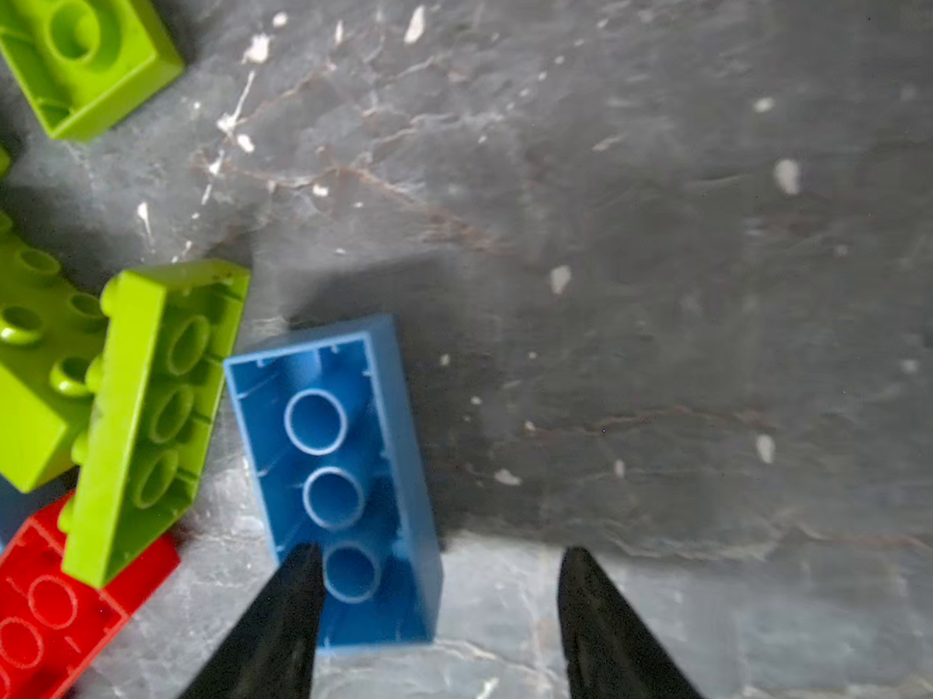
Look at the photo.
Prompt: Tap the blue lego brick at <318, 387> on its side farthest from the thin lime green brick at <172, 307>. Does it scoot right or left as the camera sees it?
Response: Left.

Prompt: In 'from the camera, the thin lime green brick at <172, 307> is on the ___ of the blue lego brick at <318, 387>', which option is correct, right or left?
Response: Left.

